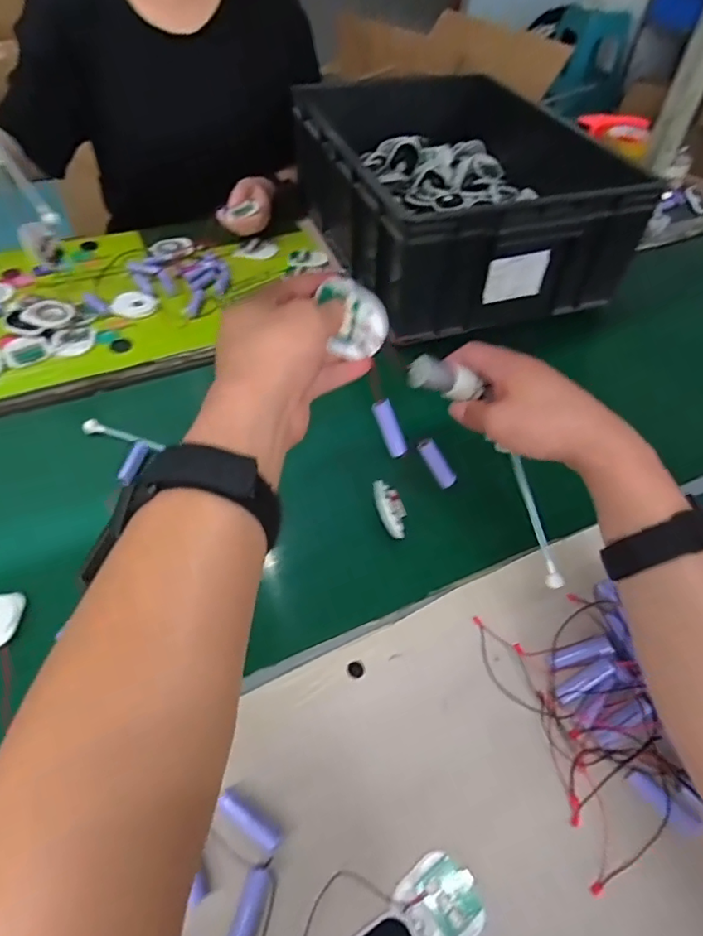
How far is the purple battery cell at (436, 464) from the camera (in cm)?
51.3
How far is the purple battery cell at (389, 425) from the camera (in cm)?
46.6
